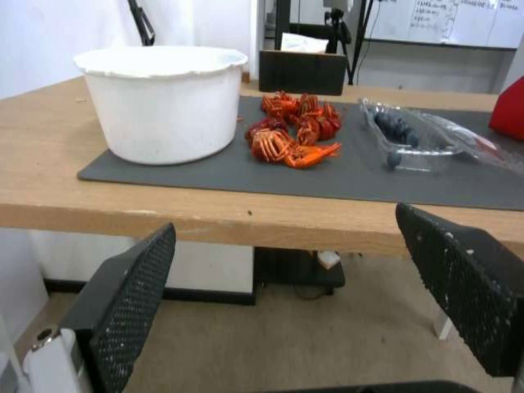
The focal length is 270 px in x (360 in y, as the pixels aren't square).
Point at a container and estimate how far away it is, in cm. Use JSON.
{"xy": [166, 100], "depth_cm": 30.9}
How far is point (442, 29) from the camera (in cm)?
223.7
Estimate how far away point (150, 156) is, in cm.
34.7
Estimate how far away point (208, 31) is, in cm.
77.7
